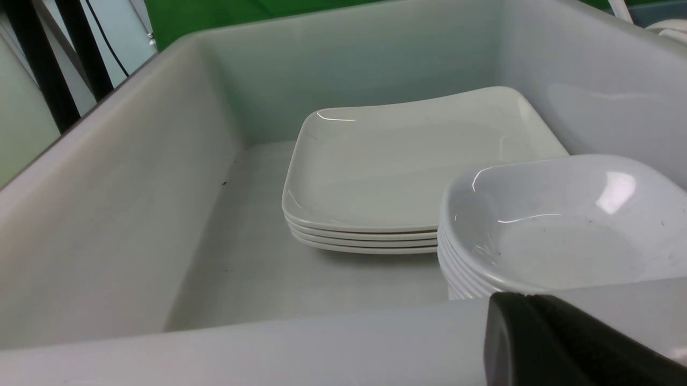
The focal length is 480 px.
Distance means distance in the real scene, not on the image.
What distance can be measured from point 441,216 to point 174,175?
10.33 inches

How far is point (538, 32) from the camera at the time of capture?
1.545 feet

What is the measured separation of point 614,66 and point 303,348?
0.319 metres

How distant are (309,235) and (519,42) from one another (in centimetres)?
32.4

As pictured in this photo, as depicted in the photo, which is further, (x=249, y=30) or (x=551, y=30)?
(x=249, y=30)

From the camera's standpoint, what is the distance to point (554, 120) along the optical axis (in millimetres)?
449

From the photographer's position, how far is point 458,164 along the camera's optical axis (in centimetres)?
44.1

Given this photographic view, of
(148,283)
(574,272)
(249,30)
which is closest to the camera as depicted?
(574,272)

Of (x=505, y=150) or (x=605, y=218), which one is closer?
(x=605, y=218)

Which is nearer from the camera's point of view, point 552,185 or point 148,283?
point 552,185

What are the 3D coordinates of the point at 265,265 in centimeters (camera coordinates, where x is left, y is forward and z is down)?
(6.5, 39.5, 5.4)

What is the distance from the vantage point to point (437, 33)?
0.548 metres

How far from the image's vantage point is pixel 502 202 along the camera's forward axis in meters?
0.287

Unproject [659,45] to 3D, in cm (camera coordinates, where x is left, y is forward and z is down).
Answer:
(-19.4, 30.0, -9.5)

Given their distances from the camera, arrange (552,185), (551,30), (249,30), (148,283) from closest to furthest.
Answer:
(552,185)
(148,283)
(551,30)
(249,30)

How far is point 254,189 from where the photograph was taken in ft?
1.674

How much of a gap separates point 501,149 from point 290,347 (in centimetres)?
36.3

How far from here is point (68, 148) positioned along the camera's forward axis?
12.11 inches

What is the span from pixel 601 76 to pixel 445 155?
0.473 ft

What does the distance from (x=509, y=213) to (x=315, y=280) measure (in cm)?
15.4

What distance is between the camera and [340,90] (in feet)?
1.904

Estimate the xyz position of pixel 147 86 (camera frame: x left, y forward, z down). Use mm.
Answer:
(167, 411, -95)

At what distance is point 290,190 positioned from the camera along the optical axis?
40.5 centimetres
